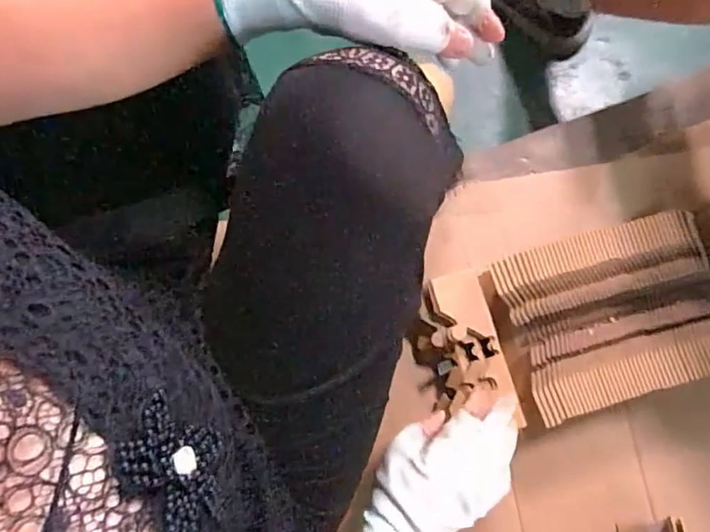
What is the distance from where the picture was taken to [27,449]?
0.181 metres

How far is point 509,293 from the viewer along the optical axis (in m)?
0.505

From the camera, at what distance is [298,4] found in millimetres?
308

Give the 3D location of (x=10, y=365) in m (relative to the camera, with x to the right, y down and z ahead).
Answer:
(-0.119, 0.035, 0.195)

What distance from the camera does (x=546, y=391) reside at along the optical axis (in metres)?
0.482

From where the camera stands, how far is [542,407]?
1.564 feet

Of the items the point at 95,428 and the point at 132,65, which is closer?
the point at 95,428

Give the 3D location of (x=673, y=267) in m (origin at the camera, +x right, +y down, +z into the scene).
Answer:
(0.320, 0.002, 0.508)

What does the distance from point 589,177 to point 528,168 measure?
0.070 m

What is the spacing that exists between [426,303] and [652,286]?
239 mm

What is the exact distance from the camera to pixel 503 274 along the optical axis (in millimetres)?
506

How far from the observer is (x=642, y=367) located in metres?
0.481

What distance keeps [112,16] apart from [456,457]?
38.3cm

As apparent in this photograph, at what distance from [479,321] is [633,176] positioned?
26.3cm

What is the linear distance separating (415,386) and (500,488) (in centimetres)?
14.1

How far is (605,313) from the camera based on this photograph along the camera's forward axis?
20.63 inches

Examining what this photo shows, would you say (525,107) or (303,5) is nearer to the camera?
(303,5)

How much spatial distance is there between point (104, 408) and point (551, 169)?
541 mm

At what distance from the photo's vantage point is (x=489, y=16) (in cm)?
34.7

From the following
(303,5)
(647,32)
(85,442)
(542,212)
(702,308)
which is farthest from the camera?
(647,32)

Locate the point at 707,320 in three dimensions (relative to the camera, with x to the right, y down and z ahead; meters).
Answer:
(0.347, 0.054, 0.495)

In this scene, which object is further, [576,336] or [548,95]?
[548,95]

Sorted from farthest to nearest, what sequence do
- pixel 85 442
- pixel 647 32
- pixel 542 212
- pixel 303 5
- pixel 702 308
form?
1. pixel 647 32
2. pixel 542 212
3. pixel 702 308
4. pixel 303 5
5. pixel 85 442
